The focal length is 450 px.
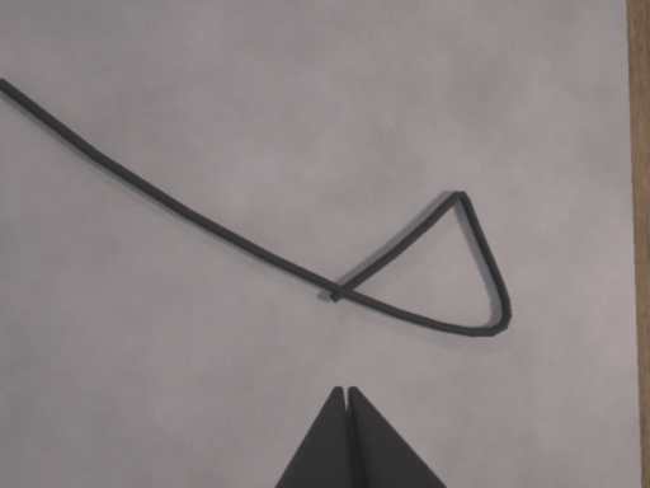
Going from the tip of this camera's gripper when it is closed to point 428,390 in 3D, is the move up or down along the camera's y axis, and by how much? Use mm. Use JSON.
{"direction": "down", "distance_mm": 40}

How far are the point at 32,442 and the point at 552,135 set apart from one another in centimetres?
30.5

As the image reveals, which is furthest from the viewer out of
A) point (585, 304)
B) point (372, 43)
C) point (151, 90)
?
point (585, 304)

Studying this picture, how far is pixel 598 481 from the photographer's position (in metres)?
0.256

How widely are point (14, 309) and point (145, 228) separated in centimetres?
6.6

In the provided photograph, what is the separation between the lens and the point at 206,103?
0.217 metres

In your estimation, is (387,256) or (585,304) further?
(585,304)

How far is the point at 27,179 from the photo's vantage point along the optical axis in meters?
0.201

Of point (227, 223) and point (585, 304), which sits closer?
point (227, 223)

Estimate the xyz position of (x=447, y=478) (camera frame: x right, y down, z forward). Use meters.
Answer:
(0.065, 0.124, 0.238)

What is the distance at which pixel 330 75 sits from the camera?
0.752 ft

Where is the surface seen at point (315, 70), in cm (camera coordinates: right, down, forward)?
(-0.5, -8.8, 22.8)

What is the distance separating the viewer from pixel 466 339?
24.1cm

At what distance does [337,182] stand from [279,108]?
1.83 inches

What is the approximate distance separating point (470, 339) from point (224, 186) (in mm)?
152

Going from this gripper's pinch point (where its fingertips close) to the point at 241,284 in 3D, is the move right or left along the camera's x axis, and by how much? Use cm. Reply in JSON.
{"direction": "left", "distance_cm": 4.5}

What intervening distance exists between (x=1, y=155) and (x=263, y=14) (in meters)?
0.138

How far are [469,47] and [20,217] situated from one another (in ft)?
0.785

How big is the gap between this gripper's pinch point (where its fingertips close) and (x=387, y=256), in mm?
131

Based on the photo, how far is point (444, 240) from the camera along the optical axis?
24.0cm

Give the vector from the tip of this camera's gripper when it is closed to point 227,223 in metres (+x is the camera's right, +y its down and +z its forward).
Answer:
(-0.052, -0.048, 0.113)

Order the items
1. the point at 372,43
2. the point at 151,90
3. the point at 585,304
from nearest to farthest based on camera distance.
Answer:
the point at 151,90 < the point at 372,43 < the point at 585,304

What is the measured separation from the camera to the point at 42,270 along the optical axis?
20.2cm

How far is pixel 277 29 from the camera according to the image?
22.4 centimetres

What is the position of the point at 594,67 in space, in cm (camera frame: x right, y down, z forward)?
(15.7, -10.2, 26.0)

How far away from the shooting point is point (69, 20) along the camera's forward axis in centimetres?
20.6
